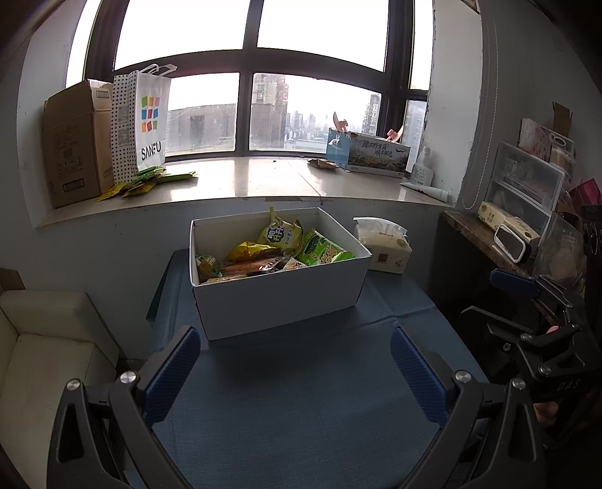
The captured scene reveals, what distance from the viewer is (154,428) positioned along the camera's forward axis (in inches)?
8.04

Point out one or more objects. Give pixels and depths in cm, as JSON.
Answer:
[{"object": "blue table", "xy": [301, 405], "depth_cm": 27.4}]

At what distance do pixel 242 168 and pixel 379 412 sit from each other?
798 millimetres

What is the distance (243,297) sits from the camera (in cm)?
31.8

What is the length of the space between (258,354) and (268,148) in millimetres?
945

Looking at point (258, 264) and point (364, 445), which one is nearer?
point (364, 445)

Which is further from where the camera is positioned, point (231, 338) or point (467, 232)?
point (467, 232)

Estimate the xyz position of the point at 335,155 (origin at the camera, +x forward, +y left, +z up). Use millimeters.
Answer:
(925, -167, 459)

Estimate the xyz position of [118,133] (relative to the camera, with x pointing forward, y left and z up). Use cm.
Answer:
(50.0, 58.4, 41.7)

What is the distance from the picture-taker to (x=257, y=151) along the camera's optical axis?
3.196ft

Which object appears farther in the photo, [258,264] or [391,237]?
[391,237]

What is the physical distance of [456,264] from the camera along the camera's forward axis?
0.904m

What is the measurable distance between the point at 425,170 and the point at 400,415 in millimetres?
862

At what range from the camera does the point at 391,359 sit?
34.4 cm

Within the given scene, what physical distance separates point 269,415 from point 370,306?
0.944 ft

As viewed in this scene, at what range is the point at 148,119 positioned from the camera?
1.957 feet

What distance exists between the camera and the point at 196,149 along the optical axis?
2.961ft

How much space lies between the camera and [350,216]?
62.1 centimetres
